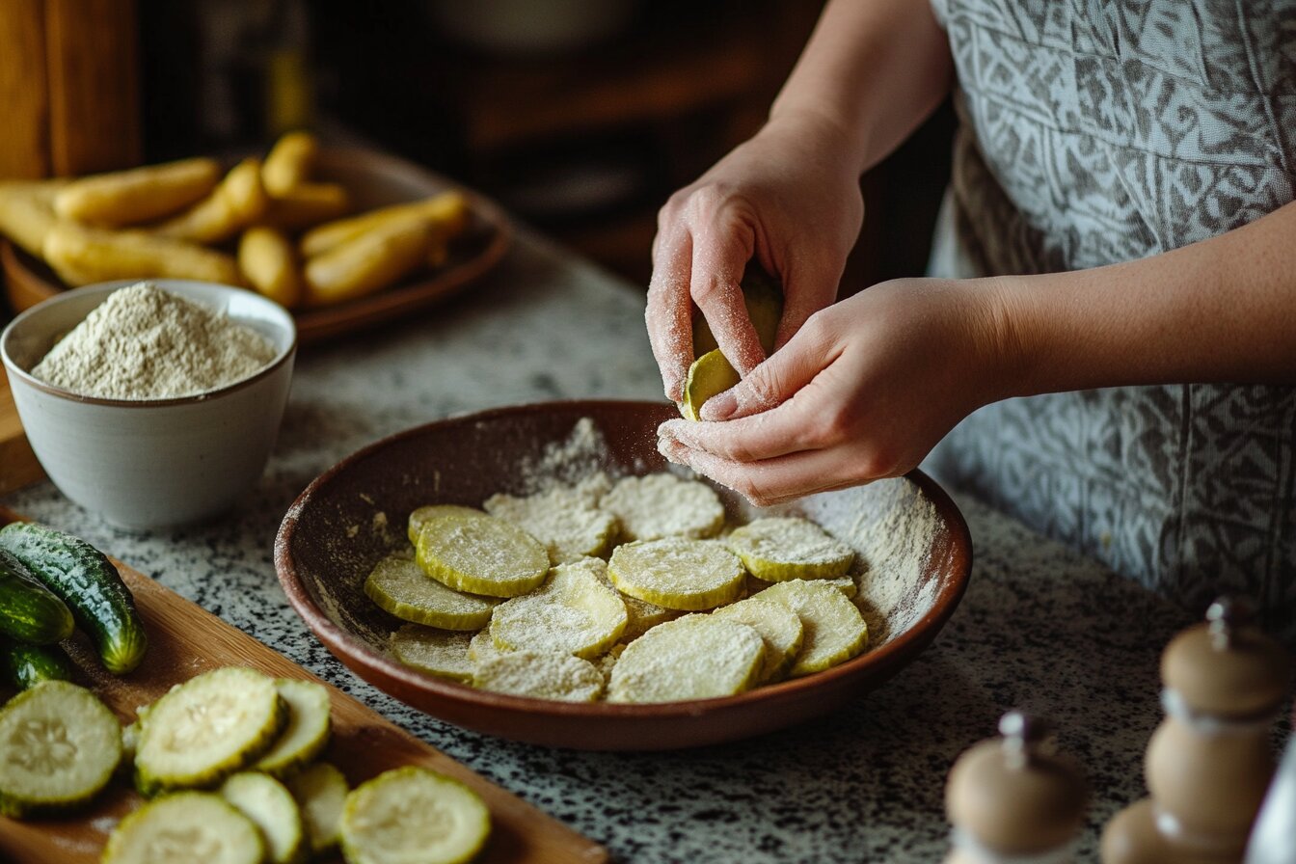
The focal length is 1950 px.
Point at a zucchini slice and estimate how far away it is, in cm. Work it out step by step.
Pixel: (207, 729)
Edges: (135, 774), (276, 688)
Span in the image = √((276 − 135)² + (774 − 688)²) = 165 px
Physical span ≈ 6.6 cm
Depth = focal length × physical span / span in the image = 1950 × 6.6 / 165 = 78.0 cm
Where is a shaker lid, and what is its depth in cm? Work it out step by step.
Pixel: (1016, 791)
Edges: (954, 763), (1082, 820)
Span in the image = √((1082 − 954)² + (820 − 763)²) = 140 px
Physical span ≈ 4.5 cm
Depth = focal length × physical span / span in the image = 1950 × 4.5 / 140 = 62.7 cm
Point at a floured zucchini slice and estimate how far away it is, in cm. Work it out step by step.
Pixel: (688, 661)
Edges: (612, 678), (764, 645)
Span in the image = √((764 − 612)² + (678 − 645)²) = 156 px
Physical span ≈ 6.6 cm
Depth = focal length × physical span / span in the image = 1950 × 6.6 / 156 = 82.5 cm
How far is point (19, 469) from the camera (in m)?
1.034
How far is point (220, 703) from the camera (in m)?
0.788
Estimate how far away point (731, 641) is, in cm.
83.0
